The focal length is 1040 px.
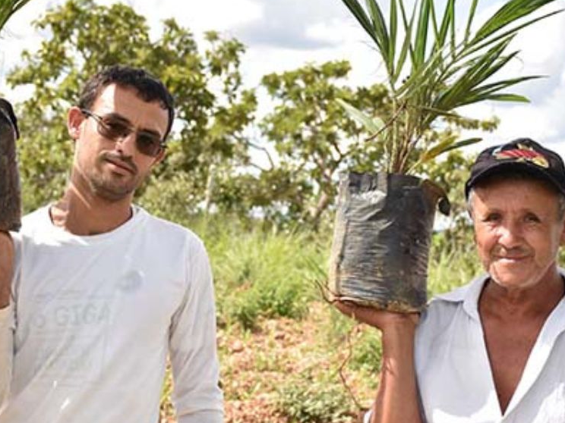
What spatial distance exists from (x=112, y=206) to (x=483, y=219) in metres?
0.82

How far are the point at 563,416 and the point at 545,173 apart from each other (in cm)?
49

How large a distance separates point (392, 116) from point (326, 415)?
294 centimetres

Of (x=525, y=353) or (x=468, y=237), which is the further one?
(x=468, y=237)

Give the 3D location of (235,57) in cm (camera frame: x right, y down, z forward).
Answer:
(-57, -186, 1257)

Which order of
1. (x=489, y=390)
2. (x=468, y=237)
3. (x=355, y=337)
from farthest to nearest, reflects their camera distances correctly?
(x=468, y=237), (x=355, y=337), (x=489, y=390)

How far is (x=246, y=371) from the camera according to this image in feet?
19.3

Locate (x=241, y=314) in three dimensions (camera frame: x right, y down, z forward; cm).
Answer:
(-27, 68, 682)

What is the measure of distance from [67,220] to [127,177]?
0.17 meters

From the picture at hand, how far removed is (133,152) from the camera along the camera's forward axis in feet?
7.63

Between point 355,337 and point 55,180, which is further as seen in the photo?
point 55,180

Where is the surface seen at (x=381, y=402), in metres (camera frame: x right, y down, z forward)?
(0.21, 0.40, 2.19)

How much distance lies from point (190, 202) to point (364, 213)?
31.5 ft

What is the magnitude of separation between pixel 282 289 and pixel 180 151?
5640 millimetres

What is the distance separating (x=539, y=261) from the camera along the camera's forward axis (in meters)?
2.15

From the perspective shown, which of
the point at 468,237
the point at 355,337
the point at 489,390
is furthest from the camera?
the point at 468,237

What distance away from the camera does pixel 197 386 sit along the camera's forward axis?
2447 mm

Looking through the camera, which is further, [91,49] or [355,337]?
[91,49]

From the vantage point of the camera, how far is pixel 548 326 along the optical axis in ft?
7.16

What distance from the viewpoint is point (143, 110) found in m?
2.36

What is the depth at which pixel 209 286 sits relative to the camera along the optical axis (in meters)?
2.45

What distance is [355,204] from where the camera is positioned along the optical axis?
232 cm

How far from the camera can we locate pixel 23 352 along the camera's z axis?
87.5 inches
